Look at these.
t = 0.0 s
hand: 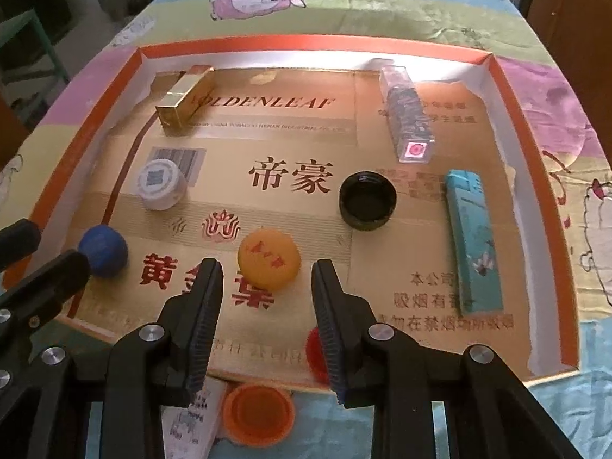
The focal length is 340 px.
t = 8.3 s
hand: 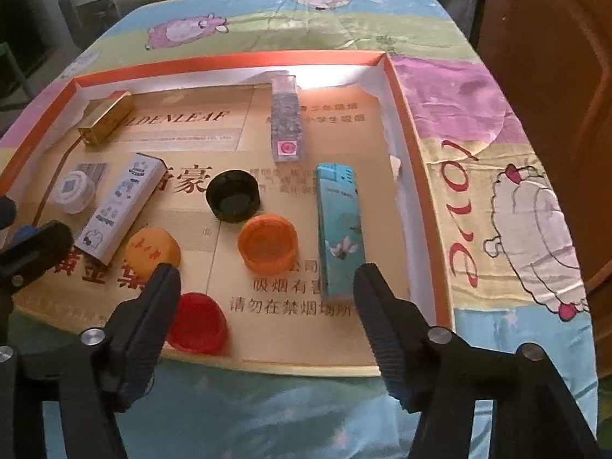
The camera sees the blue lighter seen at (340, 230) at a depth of 17 cm.
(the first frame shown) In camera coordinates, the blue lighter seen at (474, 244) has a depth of 14 cm.
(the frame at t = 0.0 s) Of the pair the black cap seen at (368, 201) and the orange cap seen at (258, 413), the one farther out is the black cap.
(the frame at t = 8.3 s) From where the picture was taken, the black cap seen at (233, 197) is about 19 cm away.
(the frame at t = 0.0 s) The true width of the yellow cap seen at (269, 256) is 3 cm.
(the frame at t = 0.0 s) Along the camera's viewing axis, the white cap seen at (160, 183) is 19 cm out.
